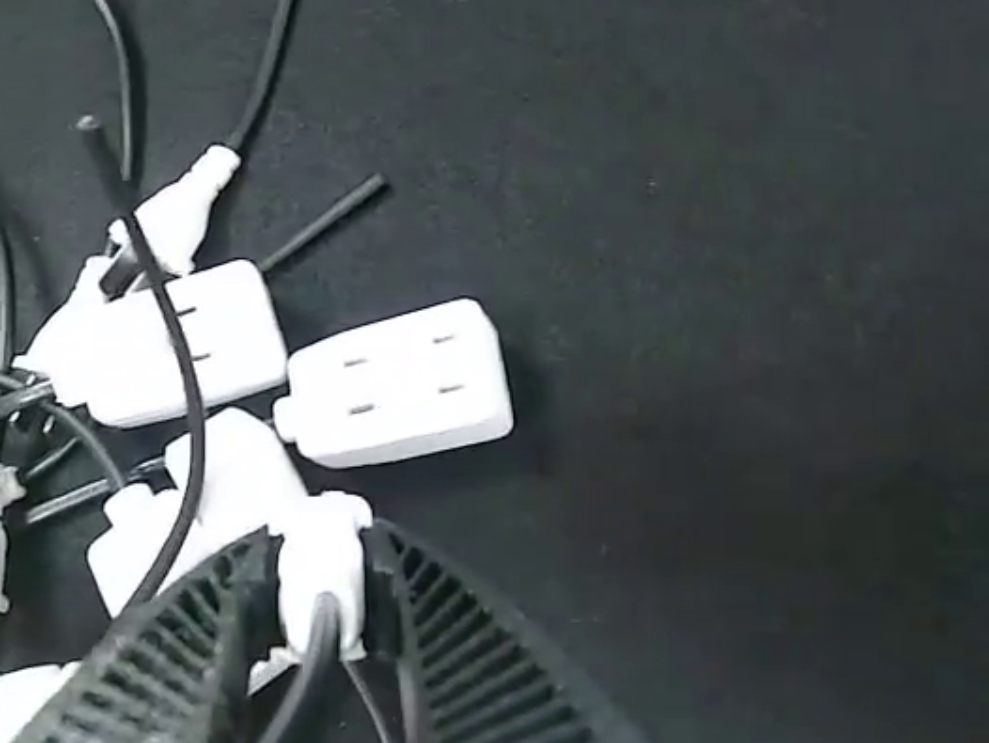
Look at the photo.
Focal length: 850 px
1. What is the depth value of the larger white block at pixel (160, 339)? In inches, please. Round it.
8 inches or so.
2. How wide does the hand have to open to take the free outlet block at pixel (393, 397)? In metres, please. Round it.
Close to 0.03 metres.
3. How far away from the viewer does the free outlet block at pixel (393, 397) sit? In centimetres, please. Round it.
Around 19 centimetres.
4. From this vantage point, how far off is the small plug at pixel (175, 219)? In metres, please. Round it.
Approximately 0.23 metres.
